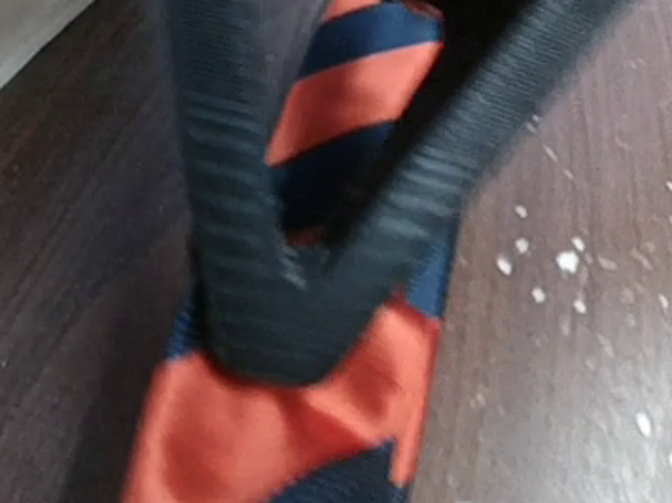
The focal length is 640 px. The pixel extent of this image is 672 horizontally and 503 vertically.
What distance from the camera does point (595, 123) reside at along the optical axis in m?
0.166

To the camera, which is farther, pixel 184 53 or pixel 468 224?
pixel 468 224

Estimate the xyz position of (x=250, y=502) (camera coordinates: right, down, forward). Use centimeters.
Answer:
(-1.0, 3.0, 7.2)

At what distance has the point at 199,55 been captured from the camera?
0.065 m

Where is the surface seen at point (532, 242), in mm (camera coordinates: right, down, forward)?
(45, -2, 140)

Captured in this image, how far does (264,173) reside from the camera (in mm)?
72

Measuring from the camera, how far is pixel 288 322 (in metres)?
0.077

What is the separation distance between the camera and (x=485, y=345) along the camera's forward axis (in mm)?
125

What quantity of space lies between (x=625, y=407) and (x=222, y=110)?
9.9cm

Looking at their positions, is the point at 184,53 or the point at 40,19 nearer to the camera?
the point at 184,53

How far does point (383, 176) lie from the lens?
0.076m

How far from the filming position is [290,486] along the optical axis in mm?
74

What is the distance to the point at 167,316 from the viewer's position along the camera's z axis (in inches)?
4.95

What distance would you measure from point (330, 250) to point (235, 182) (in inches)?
0.58

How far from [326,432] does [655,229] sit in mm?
108

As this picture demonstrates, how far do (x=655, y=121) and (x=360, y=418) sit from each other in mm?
138

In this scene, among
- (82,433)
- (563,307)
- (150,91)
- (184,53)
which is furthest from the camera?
(150,91)

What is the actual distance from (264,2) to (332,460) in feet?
0.511

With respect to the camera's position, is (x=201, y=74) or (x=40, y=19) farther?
(x=40, y=19)

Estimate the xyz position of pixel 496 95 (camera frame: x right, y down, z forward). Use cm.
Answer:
(1.9, -1.8, 7.1)

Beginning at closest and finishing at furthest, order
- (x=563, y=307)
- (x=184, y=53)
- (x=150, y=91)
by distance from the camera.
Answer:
(x=184, y=53)
(x=563, y=307)
(x=150, y=91)

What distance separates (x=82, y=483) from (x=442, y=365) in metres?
0.072

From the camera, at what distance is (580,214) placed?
0.146 m
